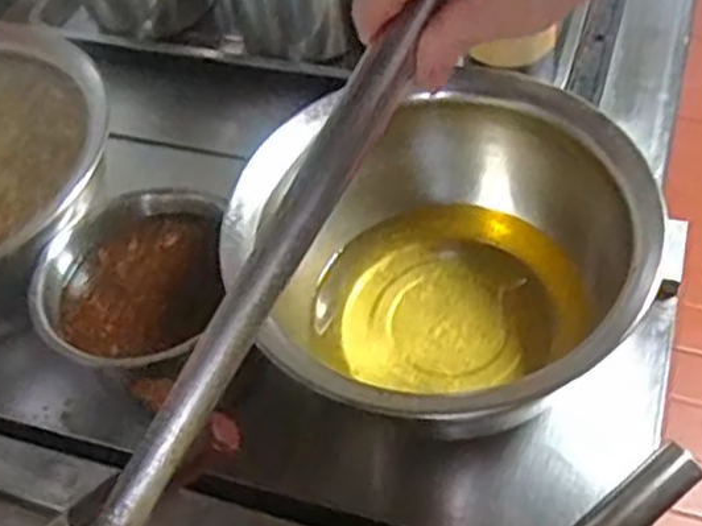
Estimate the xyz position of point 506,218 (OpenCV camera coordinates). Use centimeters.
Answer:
(12.8, -3.7, 70.4)

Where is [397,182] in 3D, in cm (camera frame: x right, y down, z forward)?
(3.8, -6.5, 69.1)

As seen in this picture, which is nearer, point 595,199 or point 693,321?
point 595,199

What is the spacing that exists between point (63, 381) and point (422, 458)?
0.968ft

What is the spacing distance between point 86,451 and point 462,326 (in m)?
0.304

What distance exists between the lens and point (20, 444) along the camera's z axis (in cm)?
70.2

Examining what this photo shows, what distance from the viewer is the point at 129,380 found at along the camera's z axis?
625 mm

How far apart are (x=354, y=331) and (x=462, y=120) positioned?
0.186m

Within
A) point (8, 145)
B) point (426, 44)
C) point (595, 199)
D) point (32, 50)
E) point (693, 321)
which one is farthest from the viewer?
point (693, 321)

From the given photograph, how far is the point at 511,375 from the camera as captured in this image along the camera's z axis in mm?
644

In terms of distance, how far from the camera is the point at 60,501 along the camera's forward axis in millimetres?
683

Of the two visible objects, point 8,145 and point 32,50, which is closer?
point 8,145

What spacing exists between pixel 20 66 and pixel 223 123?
0.211 meters

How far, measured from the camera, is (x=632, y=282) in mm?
530

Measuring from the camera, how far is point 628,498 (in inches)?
21.46

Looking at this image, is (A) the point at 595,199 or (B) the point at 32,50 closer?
(A) the point at 595,199

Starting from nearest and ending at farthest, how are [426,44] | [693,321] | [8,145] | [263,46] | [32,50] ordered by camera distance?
[426,44] → [8,145] → [32,50] → [263,46] → [693,321]

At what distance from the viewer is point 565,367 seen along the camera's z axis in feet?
1.634

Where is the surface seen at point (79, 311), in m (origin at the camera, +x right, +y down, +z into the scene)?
(-0.198, 0.035, 0.649)

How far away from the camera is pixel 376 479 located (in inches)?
27.05

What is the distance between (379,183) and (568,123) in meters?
0.155

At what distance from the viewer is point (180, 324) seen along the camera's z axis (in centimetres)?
66.3

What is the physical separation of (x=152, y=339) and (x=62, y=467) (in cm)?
13.2
